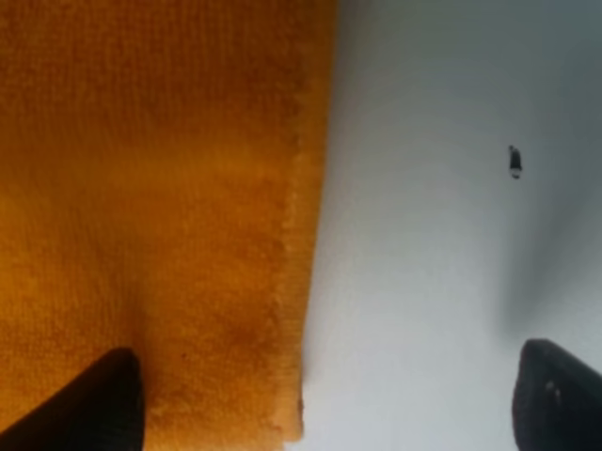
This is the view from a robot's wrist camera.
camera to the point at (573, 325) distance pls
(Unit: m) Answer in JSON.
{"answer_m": 0.124}
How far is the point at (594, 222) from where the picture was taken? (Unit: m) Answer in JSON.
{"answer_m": 0.116}
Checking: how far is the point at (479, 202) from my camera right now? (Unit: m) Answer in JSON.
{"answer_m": 0.117}
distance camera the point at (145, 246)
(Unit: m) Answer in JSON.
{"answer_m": 0.122}
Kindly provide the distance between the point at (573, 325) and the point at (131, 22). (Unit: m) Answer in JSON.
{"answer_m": 0.108}
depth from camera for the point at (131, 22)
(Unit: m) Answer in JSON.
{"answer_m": 0.103}
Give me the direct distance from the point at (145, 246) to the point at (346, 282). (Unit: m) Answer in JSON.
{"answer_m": 0.044}
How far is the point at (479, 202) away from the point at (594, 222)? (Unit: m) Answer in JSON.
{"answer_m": 0.023}
